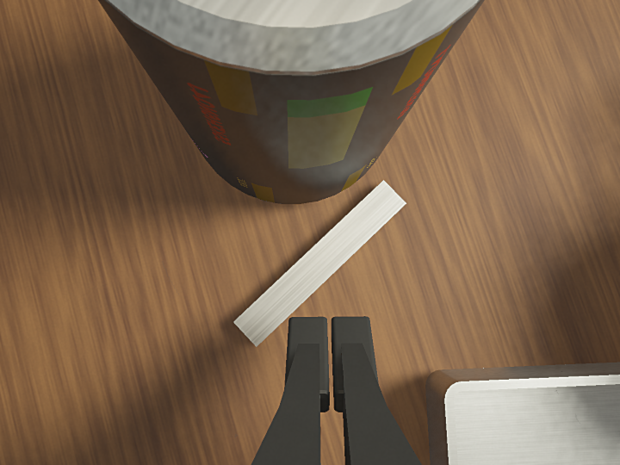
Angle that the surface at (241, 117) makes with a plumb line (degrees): 0
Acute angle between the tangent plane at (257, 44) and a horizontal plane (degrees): 45
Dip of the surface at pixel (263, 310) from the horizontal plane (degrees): 0
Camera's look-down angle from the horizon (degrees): 83
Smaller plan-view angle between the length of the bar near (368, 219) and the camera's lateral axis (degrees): 43
